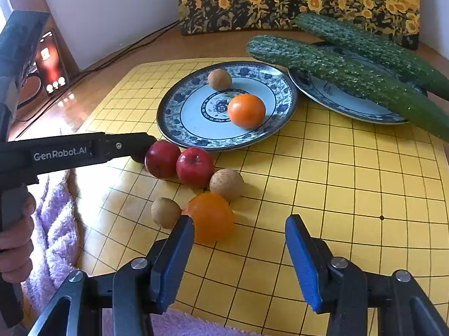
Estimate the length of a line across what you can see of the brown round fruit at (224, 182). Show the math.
True size: about 2.4 cm
Opposite edges: (212, 175), (241, 191)
Size in the image = sqrt((241 - 212)^2 + (191 - 175)^2) = 33 px
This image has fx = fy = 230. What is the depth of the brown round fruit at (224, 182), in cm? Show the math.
Distance from the camera = focal length * true size / size in the image = 230 * 2.4 / 33 = 16.7 cm
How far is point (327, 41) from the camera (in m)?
0.262
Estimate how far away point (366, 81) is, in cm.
16.8
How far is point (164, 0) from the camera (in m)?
0.414
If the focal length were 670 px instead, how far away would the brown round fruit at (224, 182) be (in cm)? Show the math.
Distance from the camera = focal length * true size / size in the image = 670 * 2.4 / 33 = 48.7 cm
